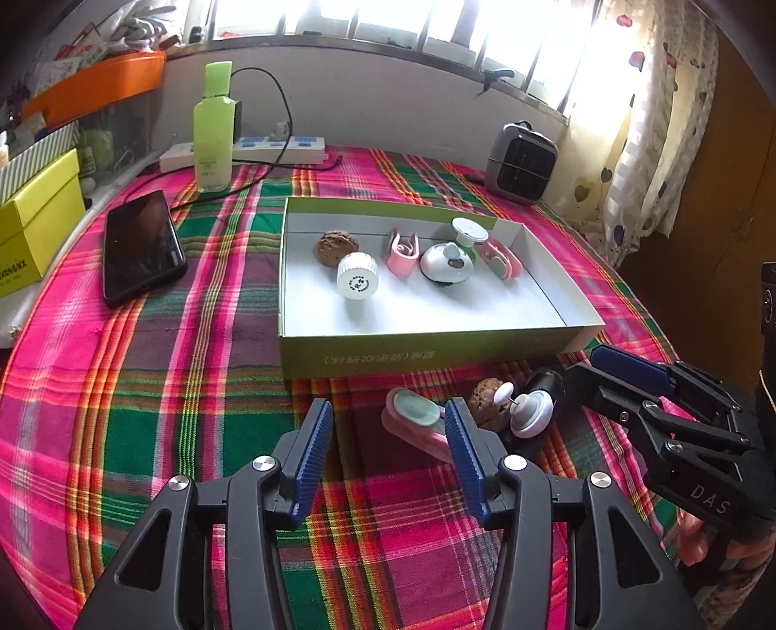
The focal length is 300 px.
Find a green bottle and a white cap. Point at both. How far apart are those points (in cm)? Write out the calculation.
Green bottle: at (214, 112), depth ≈ 20.7 cm
White cap: at (357, 272), depth ≈ 18.3 cm
Difference across the image ≈ 24.6 cm
Depth difference = 20.7 - 18.3 = 2.4 cm
Distance = sqrt(difference across the image^2 + depth difference^2) = sqrt(24.6^2 + 2.4^2) = 24.7 cm
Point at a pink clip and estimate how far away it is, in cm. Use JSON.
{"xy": [402, 254], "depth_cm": 21.7}
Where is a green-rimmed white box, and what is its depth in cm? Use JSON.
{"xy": [497, 333], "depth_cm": 16.0}
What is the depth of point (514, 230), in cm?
28.9
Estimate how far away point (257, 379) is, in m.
0.147
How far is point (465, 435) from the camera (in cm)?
9.1
